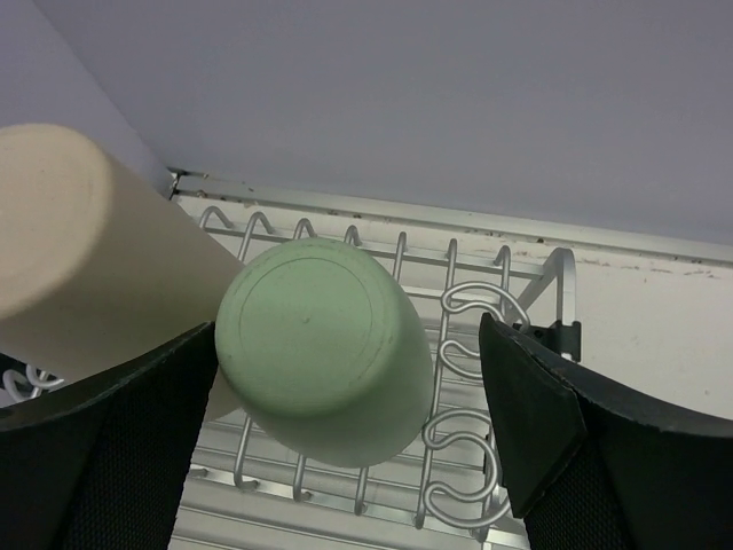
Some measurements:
what depth is the spot at pixel (553, 104) at
In inches, please.
Approx. 14.6 inches
is the spot at pixel (714, 346) closer than 10 inches to the camera
Yes or no?
No
Depth-wise, which is further back, the spot at pixel (559, 403) or the spot at pixel (165, 93)?
The spot at pixel (165, 93)
Guess how far the spot at pixel (489, 442) is from the lens. In inches, please.
Approx. 8.0 inches
